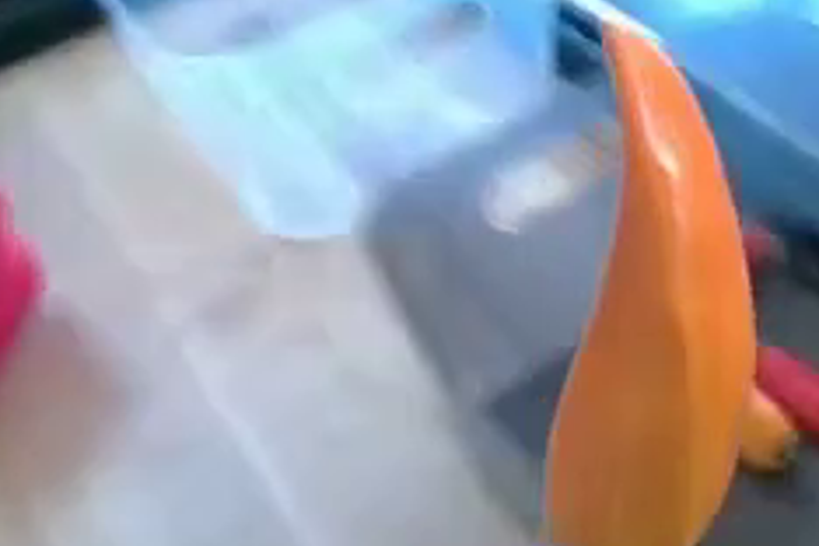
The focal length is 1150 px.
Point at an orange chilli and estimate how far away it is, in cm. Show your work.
Pixel: (663, 344)
Edge pixels: (593, 321), (752, 342)
Size in pixels = sqrt((752 - 593)**2 + (342 - 321)**2) = 160 px
Actual size ~ 1.4 cm
Distance from the camera = focal length * actual size / size in pixels = 1150 * 1.4 / 160 = 10.1 cm
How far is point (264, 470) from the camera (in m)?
0.343
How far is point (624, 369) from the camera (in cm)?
9.8
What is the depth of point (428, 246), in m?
0.293
